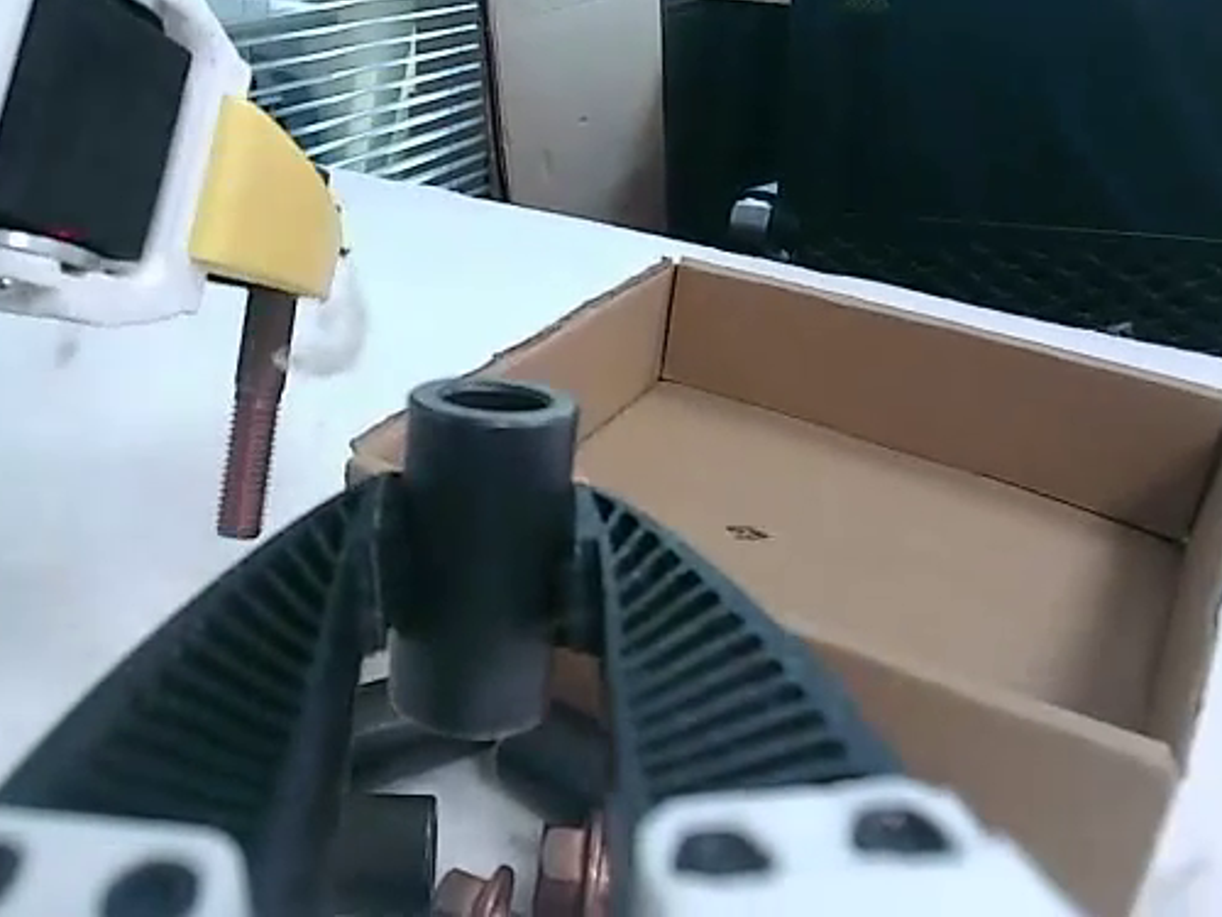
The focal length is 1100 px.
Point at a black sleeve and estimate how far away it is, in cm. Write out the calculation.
Pixel: (482, 563)
Opposite edges: (472, 742), (479, 378)
Size in the image = sqrt((479 - 472)**2 + (742 - 378)**2) = 364 px
Actual size ~ 4.2 cm
Distance = focal length * actual size / size in the image = 1100 * 4.2 / 364 = 12.7 cm
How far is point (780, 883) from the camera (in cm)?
7.2
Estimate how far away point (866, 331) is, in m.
0.33
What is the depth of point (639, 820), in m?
0.08
